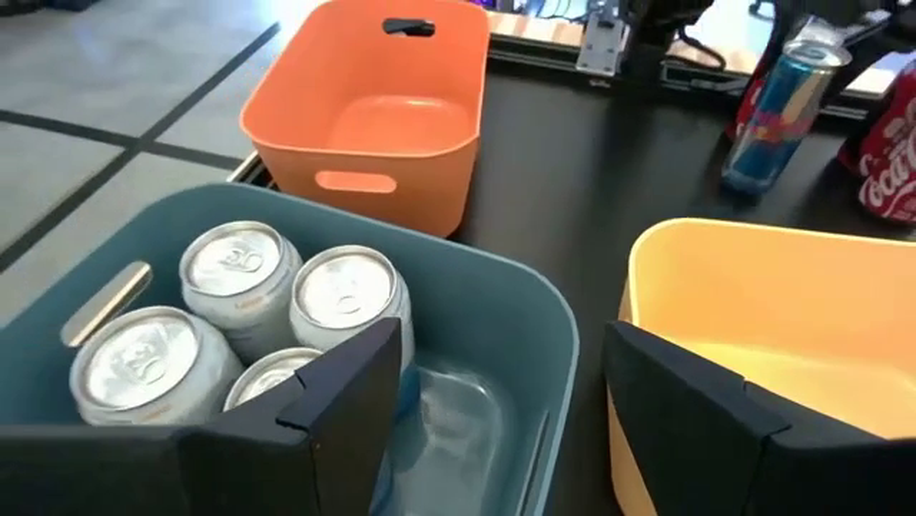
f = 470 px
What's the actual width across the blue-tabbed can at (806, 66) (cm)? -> 5.1 cm
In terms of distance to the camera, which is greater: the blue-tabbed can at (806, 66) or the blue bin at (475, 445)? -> the blue-tabbed can
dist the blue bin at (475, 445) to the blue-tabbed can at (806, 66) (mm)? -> 404 mm
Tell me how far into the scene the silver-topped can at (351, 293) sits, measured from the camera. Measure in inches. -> 9.6 in
